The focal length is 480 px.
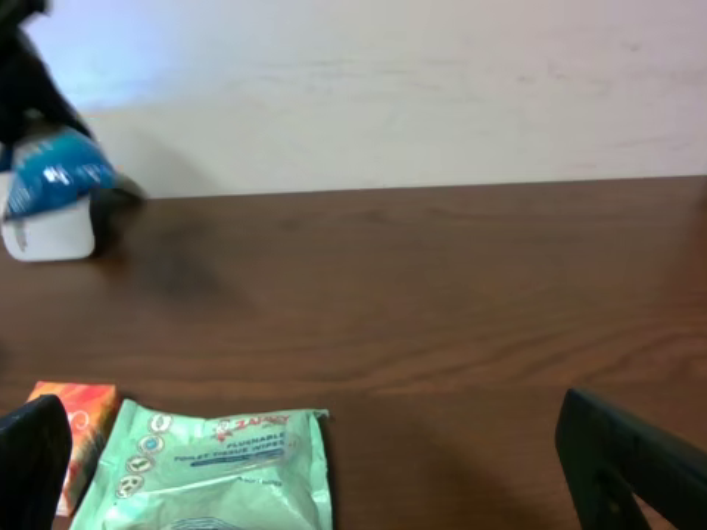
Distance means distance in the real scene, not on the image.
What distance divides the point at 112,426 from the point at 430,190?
44.5 centimetres

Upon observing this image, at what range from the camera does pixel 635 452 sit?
0.255ft

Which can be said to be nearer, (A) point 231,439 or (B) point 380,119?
(A) point 231,439

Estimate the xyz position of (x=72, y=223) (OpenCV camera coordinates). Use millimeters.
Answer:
(-267, -40, 429)

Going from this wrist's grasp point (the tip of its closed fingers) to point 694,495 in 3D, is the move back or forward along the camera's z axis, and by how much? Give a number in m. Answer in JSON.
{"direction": "back", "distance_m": 0.027}

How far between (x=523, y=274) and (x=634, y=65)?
0.307 m

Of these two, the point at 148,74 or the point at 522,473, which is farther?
the point at 148,74

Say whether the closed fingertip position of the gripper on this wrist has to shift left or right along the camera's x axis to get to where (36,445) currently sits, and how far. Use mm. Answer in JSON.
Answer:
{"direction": "left", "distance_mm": 45}

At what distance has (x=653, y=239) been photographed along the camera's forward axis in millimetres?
500

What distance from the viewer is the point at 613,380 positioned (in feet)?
1.090

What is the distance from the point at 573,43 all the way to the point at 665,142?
179 millimetres

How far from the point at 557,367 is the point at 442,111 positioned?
333 millimetres

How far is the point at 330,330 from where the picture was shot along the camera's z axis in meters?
0.369

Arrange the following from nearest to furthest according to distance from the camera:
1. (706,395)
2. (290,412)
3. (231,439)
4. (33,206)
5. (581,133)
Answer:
(33,206)
(231,439)
(290,412)
(706,395)
(581,133)

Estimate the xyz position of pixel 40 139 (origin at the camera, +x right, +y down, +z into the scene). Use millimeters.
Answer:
(-162, -65, 232)

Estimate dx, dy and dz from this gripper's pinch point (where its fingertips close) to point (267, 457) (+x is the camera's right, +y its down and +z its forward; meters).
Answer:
(-0.034, 0.062, 0.141)

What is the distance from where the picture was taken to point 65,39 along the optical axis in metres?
0.476

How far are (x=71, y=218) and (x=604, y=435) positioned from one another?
46.6 cm

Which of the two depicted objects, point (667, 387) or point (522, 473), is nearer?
point (522, 473)

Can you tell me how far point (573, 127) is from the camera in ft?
1.932

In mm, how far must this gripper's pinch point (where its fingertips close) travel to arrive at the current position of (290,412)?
185

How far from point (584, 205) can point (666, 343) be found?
0.770ft

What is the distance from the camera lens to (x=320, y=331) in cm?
36.7

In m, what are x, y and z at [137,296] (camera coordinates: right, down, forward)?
(-0.189, 0.028, 0.402)

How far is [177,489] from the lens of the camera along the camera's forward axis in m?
0.222

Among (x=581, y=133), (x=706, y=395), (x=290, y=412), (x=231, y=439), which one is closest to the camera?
(x=231, y=439)

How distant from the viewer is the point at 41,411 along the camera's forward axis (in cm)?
8.1
